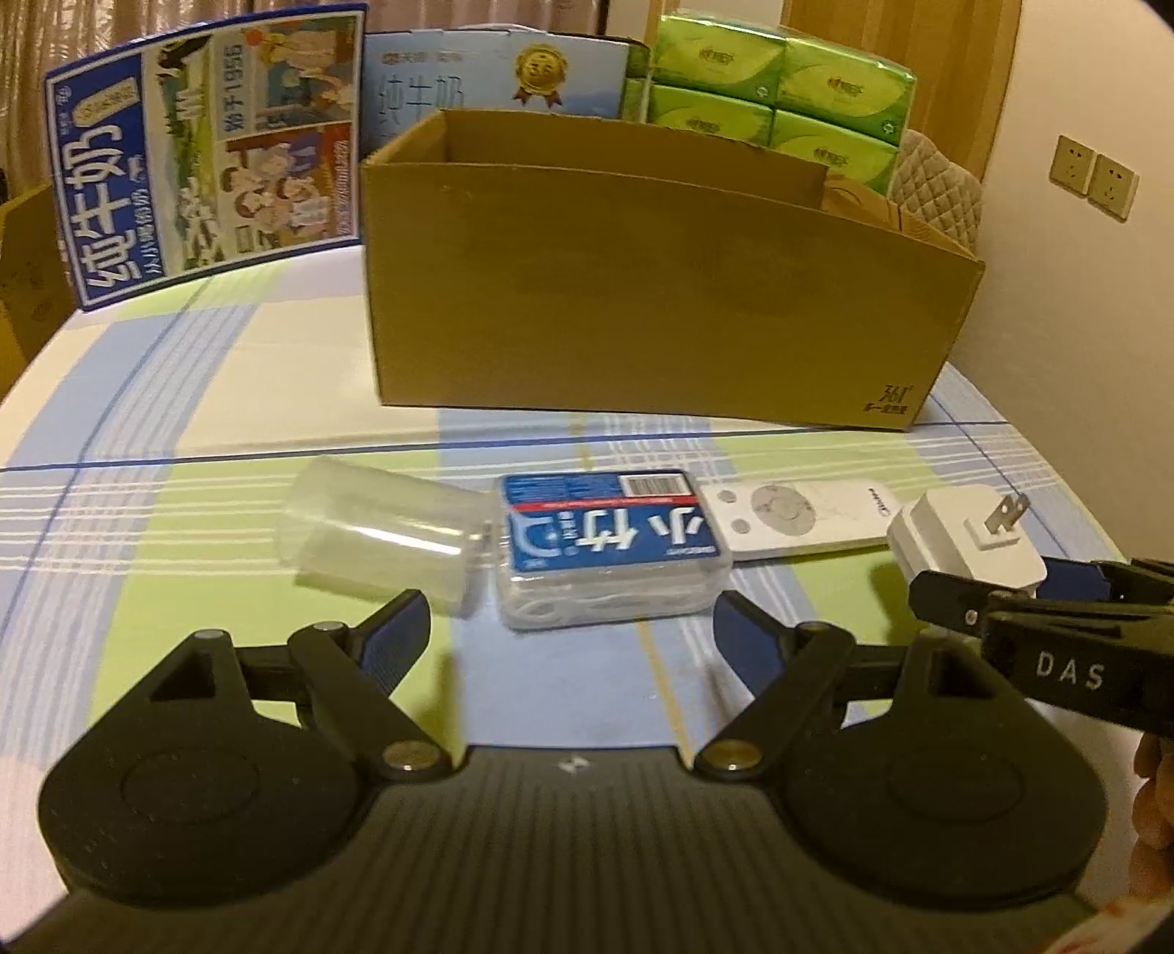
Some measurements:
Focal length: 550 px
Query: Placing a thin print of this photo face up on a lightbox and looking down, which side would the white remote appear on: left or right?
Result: Right.
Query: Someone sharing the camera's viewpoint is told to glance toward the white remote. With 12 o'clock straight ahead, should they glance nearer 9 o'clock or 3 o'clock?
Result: 3 o'clock.
